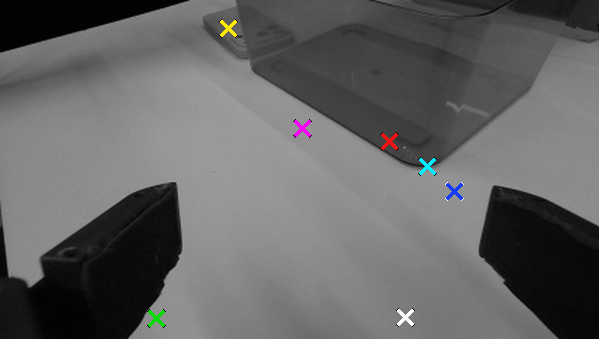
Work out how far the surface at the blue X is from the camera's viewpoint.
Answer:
19.2 cm
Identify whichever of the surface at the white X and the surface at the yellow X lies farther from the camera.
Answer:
The surface at the yellow X
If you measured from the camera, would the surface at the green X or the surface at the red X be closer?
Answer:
The surface at the green X
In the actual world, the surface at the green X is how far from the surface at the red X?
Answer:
17.5 cm
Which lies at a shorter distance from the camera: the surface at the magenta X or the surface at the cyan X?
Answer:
The surface at the cyan X
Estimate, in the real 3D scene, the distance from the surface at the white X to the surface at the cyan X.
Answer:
10.4 cm
